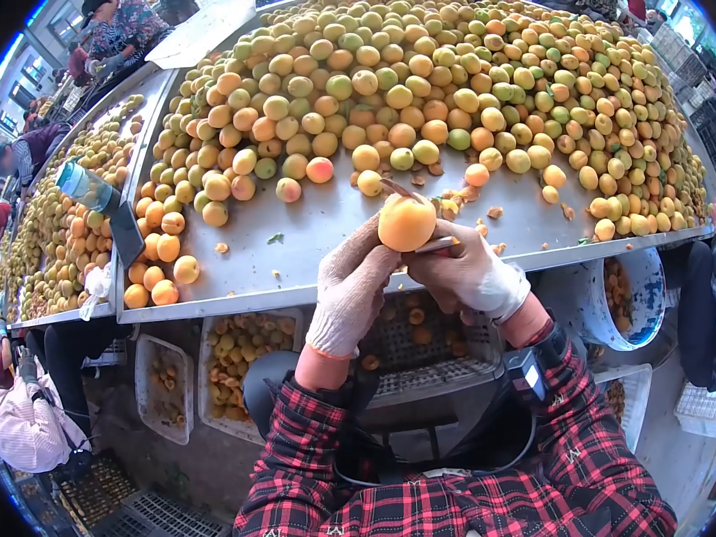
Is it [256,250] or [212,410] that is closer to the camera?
[256,250]

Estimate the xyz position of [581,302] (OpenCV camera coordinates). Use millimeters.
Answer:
(543, 82, 507)

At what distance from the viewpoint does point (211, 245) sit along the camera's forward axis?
47.5 centimetres

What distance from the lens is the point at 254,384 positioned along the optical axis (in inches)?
13.83

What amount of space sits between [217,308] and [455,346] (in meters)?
0.64

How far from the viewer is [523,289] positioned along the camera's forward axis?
24.0 centimetres

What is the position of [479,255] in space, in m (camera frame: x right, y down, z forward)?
(0.109, -0.012, 0.231)

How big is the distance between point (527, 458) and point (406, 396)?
0.866ft

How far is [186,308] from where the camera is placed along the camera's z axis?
393 millimetres

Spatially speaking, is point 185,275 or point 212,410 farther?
point 212,410

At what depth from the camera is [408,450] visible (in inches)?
27.50

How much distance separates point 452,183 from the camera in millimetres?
474

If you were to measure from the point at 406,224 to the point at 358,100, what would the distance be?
15.50 inches

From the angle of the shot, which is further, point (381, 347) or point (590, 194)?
point (381, 347)

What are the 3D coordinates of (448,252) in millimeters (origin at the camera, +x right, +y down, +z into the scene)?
(84, -15, 244)

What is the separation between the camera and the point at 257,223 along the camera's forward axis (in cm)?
47.4

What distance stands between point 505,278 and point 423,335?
571mm

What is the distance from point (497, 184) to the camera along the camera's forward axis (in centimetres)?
45.1

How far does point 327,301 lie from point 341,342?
0.140 ft

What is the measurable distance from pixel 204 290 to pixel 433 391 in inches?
18.67

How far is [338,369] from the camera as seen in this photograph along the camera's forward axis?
0.901 feet
